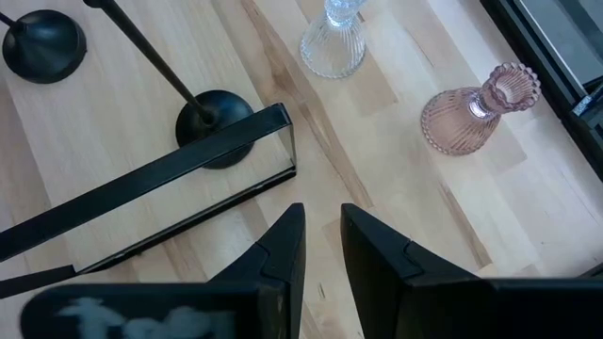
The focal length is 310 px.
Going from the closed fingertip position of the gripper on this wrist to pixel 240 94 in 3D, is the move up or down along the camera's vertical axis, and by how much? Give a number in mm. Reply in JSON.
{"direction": "up", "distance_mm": 87}

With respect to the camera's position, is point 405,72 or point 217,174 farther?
point 405,72

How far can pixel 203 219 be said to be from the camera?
0.972ft

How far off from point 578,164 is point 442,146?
14.1 centimetres

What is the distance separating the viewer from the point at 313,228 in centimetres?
29.9

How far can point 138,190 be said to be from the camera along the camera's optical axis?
0.399ft

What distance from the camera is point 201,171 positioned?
261 millimetres

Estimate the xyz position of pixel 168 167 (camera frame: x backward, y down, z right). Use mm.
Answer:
(-123, -2, -51)

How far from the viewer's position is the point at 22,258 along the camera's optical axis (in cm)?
29.4

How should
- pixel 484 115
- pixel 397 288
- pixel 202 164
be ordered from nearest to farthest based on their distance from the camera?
pixel 397 288, pixel 202 164, pixel 484 115

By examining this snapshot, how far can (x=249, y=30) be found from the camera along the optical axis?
1.099ft

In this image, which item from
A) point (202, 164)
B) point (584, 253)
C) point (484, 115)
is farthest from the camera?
point (584, 253)

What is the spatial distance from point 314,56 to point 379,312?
0.931ft

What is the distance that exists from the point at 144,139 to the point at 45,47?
114 mm

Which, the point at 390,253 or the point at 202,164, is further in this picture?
the point at 202,164

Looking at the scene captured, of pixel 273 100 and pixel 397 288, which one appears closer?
pixel 397 288

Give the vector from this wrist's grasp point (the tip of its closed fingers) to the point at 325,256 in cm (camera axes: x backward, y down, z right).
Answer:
(-18.5, 6.2, 1.6)

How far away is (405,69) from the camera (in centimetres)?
32.7

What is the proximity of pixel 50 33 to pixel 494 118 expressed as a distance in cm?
38.8

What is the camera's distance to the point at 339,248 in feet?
0.970

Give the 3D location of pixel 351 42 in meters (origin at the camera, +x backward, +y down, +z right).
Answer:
(-0.299, -0.125, 0.053)

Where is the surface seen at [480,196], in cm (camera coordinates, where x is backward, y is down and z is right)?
(-30.3, 2.4, 18.0)

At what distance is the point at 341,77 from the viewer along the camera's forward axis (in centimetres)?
32.4

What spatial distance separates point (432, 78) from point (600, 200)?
0.661 ft

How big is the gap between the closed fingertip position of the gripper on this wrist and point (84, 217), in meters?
0.094

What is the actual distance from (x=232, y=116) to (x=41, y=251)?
23.2cm

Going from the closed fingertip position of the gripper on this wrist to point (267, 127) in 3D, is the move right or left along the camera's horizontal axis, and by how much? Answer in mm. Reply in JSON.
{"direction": "left", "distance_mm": 23}
